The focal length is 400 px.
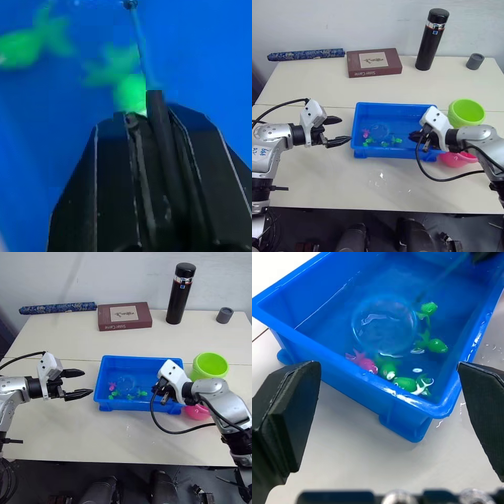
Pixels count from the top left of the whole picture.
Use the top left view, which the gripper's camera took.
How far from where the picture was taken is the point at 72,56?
0.16 metres

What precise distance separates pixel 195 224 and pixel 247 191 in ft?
0.03

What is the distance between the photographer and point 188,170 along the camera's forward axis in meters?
0.07

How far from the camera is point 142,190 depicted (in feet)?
0.22

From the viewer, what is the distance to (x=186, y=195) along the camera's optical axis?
6.5cm

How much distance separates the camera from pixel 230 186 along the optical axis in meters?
0.06

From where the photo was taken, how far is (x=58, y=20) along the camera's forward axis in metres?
0.17

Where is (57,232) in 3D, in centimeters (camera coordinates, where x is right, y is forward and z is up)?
(-1.0, 6.1, -1.6)

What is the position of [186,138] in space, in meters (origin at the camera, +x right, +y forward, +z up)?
(0.011, 0.073, -0.002)

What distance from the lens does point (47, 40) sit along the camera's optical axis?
0.547 feet

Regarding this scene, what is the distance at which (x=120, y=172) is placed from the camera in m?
0.07

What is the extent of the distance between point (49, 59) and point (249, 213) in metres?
0.12

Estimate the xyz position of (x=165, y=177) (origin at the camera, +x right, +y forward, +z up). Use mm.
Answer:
(7, 68, -9)

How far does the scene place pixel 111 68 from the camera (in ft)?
0.54
